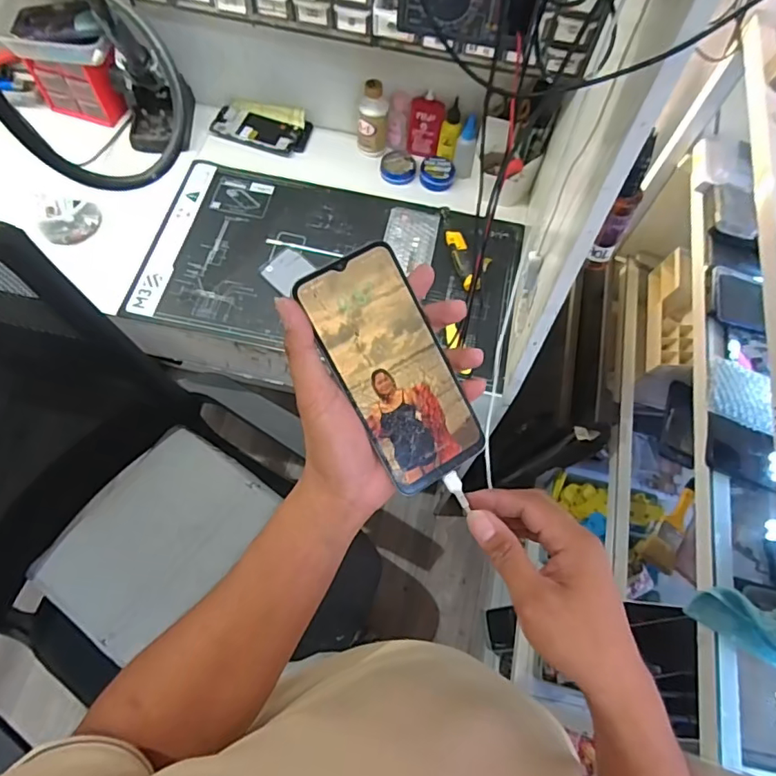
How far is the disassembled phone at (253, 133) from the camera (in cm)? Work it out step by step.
Edge pixels: (212, 121), (307, 141)
Actual size across the view ≈ 17.6 cm
Apparent size = √((307 - 212)² + (141 - 121)²) = 97 px
Focal length ≈ 510 px
Distance = focal length × actual size / apparent size = 510 × 17.6 / 97 = 92.5 cm
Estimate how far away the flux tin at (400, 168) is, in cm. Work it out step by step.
Edge pixels: (379, 168), (416, 168)
Actual size across the view ≈ 6.7 cm
Apparent size = 416 - 379 = 37 px
Distance = focal length × actual size / apparent size = 510 × 6.7 / 37 = 92.4 cm
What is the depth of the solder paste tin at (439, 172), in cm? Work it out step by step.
Edge pixels: (418, 174), (455, 174)
Actual size across the view ≈ 6.6 cm
Apparent size = 455 - 418 = 37 px
Distance = focal length × actual size / apparent size = 510 × 6.6 / 37 = 91.0 cm
